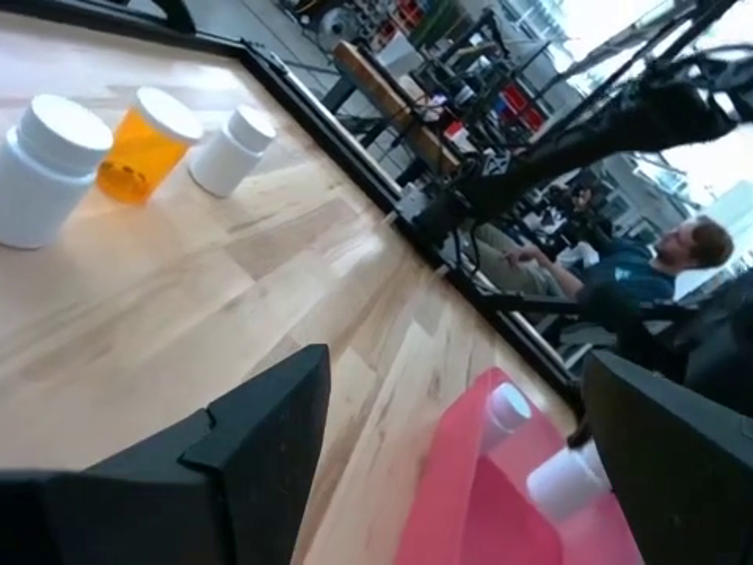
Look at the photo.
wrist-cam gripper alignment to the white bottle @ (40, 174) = left 18.5 centimetres; up 2.4 centimetres
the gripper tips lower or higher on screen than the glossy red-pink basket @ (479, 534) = higher
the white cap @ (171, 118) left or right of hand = left
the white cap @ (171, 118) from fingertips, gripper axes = left 16.7 centimetres; up 4.6 centimetres; forward 24.0 centimetres
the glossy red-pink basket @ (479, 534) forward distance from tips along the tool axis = 20.2 centimetres
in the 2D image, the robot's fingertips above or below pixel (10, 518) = above
